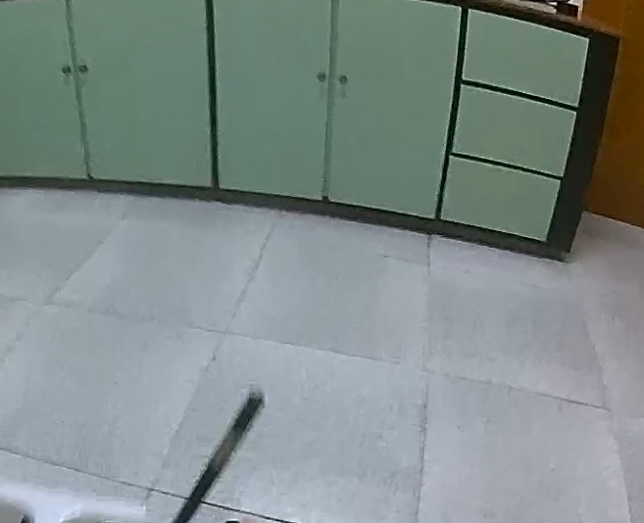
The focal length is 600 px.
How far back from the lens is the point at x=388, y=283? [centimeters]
171.1
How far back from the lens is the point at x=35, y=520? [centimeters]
27.5
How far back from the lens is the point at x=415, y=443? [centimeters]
120.7
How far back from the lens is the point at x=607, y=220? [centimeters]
235.0
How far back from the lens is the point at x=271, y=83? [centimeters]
180.1
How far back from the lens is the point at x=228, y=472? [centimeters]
108.0
